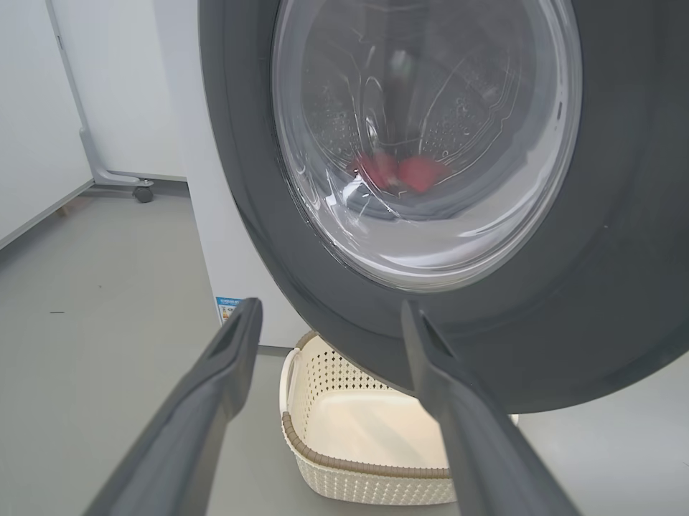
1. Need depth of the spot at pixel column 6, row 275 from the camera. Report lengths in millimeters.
about 807 millimeters
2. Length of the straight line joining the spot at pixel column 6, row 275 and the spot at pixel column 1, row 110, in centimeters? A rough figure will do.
about 39 centimeters
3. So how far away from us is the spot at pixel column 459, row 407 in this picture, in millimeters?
about 66 millimeters
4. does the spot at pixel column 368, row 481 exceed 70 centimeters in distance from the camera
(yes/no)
no
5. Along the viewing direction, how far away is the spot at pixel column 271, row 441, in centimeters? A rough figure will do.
about 51 centimeters
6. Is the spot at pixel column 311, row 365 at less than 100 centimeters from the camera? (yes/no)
yes
